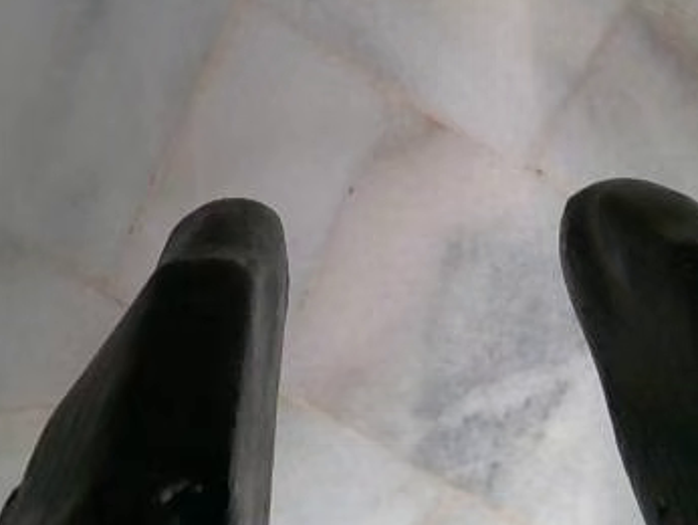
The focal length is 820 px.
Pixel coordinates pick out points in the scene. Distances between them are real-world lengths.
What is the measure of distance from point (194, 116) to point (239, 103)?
0.123ft

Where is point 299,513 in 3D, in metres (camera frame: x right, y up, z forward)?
(-0.039, -0.196, 0.653)

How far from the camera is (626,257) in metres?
0.087

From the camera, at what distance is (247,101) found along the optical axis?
0.652 meters

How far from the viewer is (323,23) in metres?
0.657

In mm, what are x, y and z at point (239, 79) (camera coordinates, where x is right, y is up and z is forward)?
(-90, 149, 651)

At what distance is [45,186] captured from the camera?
0.637 meters

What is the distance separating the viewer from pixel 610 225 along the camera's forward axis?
3.63 inches

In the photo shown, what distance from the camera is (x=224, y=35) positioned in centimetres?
65.0

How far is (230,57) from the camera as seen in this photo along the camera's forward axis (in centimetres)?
65.0

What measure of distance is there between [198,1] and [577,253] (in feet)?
1.993

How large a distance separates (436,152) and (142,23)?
26.4cm

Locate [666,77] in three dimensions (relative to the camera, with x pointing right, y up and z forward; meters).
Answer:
(0.267, 0.156, 0.684)

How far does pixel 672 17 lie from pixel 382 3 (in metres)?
0.248

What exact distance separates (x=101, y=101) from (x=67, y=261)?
13.1cm

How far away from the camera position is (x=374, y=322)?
65.8 cm

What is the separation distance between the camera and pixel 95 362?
0.228 feet

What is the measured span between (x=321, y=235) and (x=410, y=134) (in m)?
0.110
